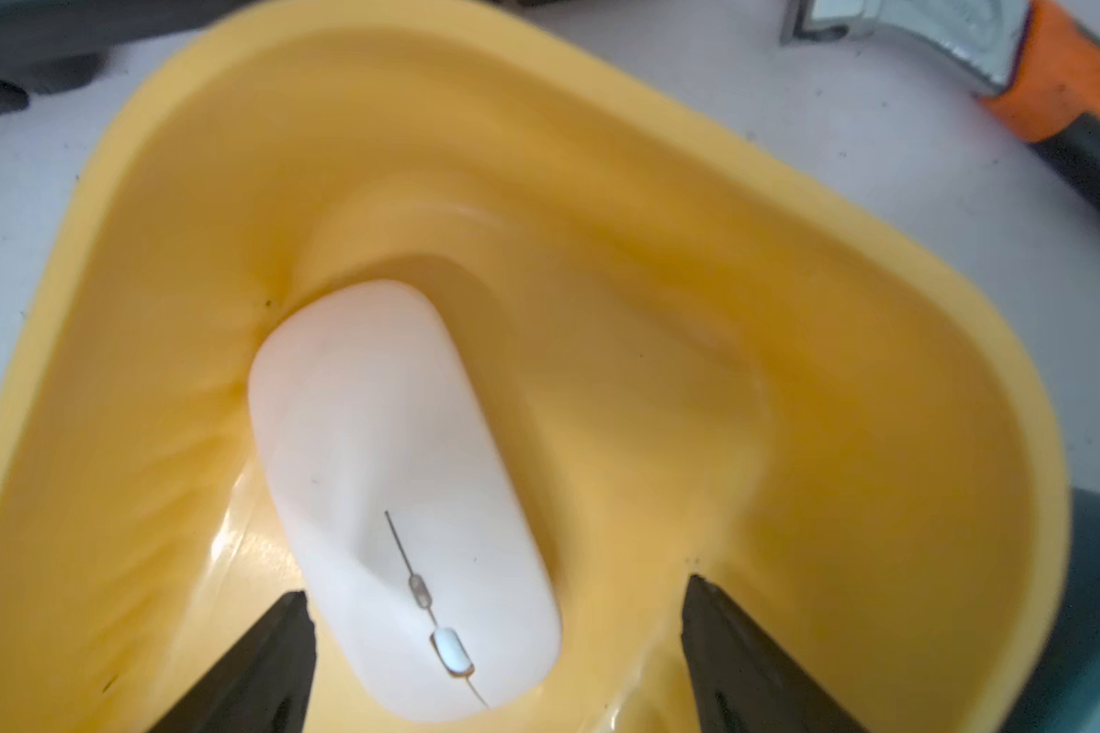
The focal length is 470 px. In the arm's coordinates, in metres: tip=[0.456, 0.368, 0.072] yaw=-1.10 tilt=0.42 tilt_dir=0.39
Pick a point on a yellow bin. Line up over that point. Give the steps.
Yellow bin: pixel (766, 405)
Going straight down, the gripper lands at: (494, 564)
Offset right in the picture ≈ 0.073 m
Offset up in the picture ≈ 0.036 m
Picture right, in the arm's axes = (cos(yaw), sin(yaw)) = (cos(-1.10), sin(-1.10)) = (0.454, -0.891)
Picture up, in the arm's axes = (-sin(yaw), cos(yaw)) = (0.891, 0.454)
Move = offset right × picture right + offset up × picture up = 0.073 × (0.454, -0.891) + 0.036 × (0.891, 0.454) = (0.065, -0.049) m
New position = tip + move = (0.456, 0.368) + (0.065, -0.049) = (0.521, 0.319) m
Distance to move = √(0.065² + (-0.049)²) = 0.081 m
Lined up before the move (within 0.02 m)? 0.081 ≥ 0.02, so no
